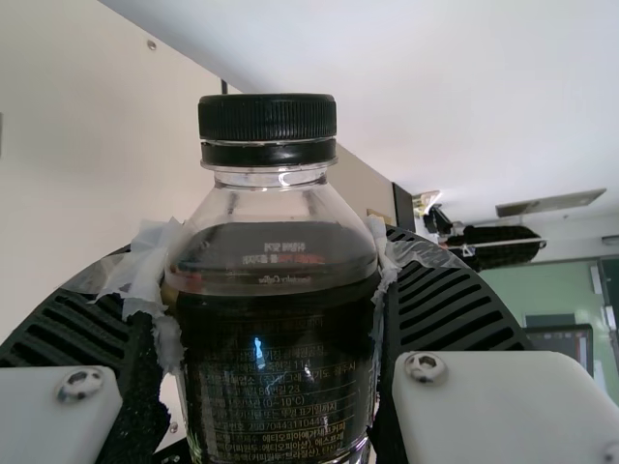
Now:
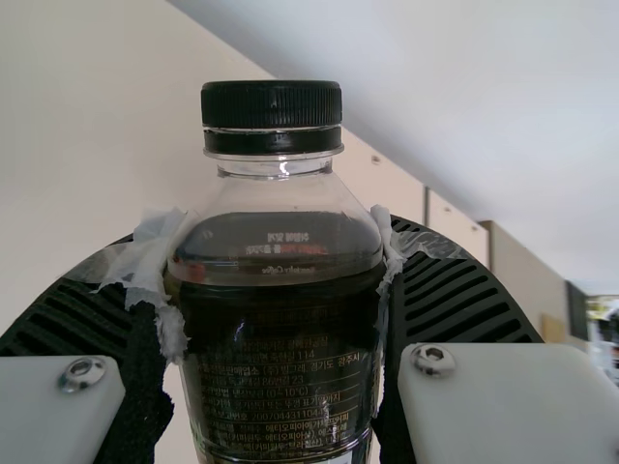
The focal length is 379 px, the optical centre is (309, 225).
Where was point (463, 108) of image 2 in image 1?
out of view
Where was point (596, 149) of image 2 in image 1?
[367, 19]
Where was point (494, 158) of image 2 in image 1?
[286, 34]
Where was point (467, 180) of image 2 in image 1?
[272, 63]
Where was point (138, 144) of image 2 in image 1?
out of view
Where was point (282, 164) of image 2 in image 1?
moved
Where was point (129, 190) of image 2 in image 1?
out of view
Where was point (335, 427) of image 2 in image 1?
moved
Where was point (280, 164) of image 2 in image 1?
moved
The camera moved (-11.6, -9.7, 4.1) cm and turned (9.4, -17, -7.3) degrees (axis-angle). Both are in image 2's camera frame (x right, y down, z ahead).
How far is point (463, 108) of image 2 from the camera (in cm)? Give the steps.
Match in image 1: out of view, so can't triangulate
Depth ~ 53.1 cm
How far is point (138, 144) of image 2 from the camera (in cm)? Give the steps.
Match in image 1: out of view, so can't triangulate
Depth ~ 34.0 cm
